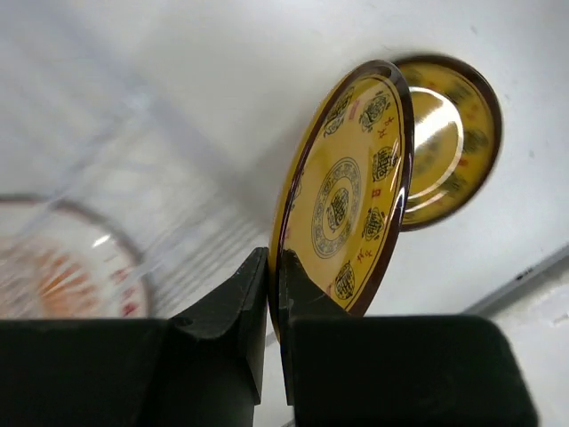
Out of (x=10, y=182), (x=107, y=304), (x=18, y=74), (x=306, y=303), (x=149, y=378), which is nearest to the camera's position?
(x=149, y=378)

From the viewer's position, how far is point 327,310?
0.08 meters

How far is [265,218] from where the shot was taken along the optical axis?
327mm

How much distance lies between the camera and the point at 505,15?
0.837 ft

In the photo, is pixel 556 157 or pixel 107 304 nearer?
pixel 556 157

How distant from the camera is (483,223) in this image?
0.34 meters

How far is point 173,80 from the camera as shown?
0.27 m

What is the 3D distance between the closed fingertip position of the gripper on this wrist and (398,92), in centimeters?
9.4

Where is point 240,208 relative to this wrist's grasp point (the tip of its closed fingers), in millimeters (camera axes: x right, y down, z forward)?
(-37, -25, 172)

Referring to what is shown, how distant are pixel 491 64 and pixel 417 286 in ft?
0.72

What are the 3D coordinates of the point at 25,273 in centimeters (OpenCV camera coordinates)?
(-26.3, 5.5, 34.5)

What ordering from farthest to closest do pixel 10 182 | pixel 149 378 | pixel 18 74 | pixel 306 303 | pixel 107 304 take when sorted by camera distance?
pixel 107 304
pixel 10 182
pixel 18 74
pixel 306 303
pixel 149 378

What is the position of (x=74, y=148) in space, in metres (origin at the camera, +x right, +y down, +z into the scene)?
(-0.179, -0.059, 0.290)

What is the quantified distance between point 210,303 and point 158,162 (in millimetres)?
240

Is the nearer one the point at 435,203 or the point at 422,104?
the point at 422,104

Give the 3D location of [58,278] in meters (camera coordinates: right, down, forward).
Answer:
(-0.233, 0.061, 0.350)

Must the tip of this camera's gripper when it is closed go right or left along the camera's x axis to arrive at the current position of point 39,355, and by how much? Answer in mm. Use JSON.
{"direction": "left", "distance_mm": 17}

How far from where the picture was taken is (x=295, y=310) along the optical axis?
0.271ft

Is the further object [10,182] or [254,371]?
[10,182]

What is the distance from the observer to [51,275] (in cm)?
34.8

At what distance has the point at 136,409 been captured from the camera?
30 mm

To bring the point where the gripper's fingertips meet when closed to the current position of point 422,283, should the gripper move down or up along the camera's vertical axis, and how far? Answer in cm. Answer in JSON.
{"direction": "down", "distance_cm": 5.3}

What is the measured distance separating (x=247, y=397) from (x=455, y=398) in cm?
5.8

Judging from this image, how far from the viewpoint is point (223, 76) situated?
269mm

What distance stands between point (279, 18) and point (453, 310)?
1.121 feet

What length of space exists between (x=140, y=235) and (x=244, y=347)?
0.29 metres

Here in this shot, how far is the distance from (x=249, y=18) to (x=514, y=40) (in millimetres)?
202
